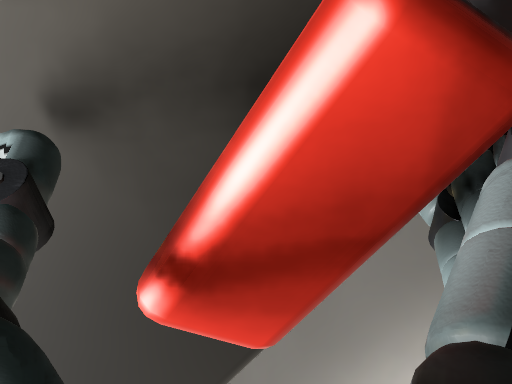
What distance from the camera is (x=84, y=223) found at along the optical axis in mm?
164

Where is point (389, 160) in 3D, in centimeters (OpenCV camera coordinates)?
(2.0, -0.5, 7.2)

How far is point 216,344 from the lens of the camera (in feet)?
0.72

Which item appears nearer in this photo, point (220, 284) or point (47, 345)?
point (220, 284)

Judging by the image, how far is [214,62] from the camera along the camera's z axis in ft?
0.42

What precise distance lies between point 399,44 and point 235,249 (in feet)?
0.14

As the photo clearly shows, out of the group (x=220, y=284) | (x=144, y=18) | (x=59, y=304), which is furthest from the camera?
(x=59, y=304)

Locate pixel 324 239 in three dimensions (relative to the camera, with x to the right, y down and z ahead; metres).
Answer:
(0.012, 0.008, 0.083)

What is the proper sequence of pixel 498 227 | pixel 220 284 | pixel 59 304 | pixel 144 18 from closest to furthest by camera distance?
pixel 498 227 → pixel 220 284 → pixel 144 18 → pixel 59 304

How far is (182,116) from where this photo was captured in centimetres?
13.8

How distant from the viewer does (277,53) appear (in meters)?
0.13

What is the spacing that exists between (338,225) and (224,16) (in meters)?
0.07

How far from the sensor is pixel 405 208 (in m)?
0.08

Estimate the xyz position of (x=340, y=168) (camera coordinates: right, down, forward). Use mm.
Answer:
(13, -4, 73)

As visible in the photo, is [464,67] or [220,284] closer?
[464,67]

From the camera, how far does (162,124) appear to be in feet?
0.46

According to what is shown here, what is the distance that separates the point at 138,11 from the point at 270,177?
0.07 meters

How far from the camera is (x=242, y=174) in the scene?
7.5cm

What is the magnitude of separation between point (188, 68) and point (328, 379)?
534 mm

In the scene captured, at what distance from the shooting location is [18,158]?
107 millimetres

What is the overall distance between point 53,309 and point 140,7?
13.2cm

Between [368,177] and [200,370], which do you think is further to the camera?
[200,370]
